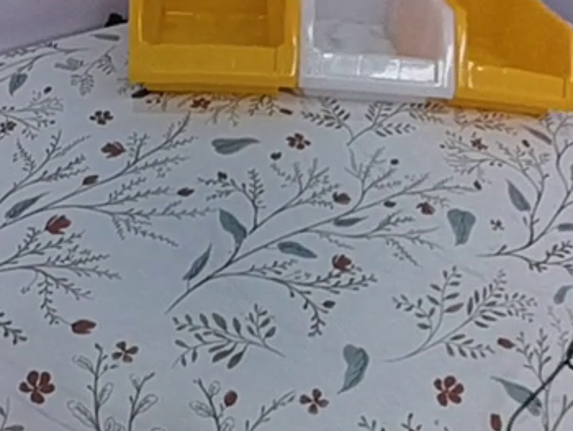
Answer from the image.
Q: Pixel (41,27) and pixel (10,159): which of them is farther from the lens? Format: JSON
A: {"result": "pixel (41,27)"}
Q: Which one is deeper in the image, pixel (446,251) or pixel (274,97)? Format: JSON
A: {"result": "pixel (274,97)"}
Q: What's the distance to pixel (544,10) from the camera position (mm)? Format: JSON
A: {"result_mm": 449}
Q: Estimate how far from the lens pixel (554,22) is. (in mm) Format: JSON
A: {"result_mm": 436}
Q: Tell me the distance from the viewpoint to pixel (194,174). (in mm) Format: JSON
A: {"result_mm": 351}
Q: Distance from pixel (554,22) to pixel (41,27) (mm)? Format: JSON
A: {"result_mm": 472}
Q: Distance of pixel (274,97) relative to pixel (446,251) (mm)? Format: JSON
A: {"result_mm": 180}
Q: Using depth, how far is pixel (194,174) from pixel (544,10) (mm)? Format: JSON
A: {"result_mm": 348}
